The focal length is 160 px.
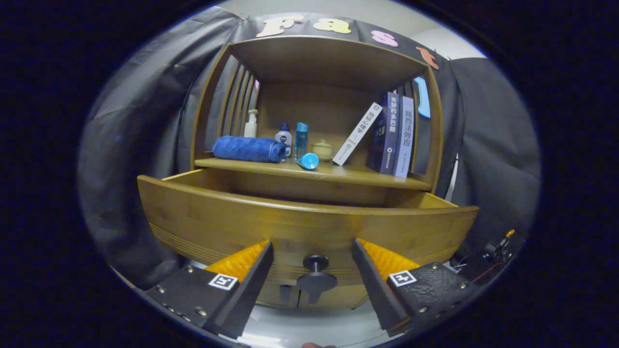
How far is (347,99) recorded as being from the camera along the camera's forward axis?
0.577m

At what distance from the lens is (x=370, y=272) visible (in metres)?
0.087

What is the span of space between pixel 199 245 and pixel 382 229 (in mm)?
212

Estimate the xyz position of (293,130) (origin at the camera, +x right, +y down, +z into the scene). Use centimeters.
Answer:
(-8.1, -23.0, 60.7)

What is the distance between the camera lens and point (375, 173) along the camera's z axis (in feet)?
1.265

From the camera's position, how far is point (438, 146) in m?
0.268

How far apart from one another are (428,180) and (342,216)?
0.304 metres

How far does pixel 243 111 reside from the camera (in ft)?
1.530

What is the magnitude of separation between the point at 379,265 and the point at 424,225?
9.7cm

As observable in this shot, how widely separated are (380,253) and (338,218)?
0.171ft

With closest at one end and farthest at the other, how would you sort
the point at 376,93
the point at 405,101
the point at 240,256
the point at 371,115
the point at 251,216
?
the point at 240,256 < the point at 251,216 < the point at 405,101 < the point at 371,115 < the point at 376,93

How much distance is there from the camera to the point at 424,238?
0.149 meters

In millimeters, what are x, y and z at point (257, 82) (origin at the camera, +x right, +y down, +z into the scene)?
(-241, -486, 526)

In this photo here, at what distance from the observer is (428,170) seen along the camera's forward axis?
0.307m

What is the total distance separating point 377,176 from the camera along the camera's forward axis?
1.113ft

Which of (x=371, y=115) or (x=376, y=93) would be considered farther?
(x=376, y=93)

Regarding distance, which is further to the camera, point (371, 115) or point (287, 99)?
point (287, 99)

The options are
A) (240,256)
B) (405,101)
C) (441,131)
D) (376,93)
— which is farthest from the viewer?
(376,93)

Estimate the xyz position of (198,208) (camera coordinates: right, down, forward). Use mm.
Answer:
(-121, 34, 131)

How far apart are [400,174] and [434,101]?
248mm

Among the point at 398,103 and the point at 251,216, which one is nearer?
the point at 251,216

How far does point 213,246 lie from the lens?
141 millimetres

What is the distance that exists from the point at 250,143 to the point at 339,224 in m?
0.294
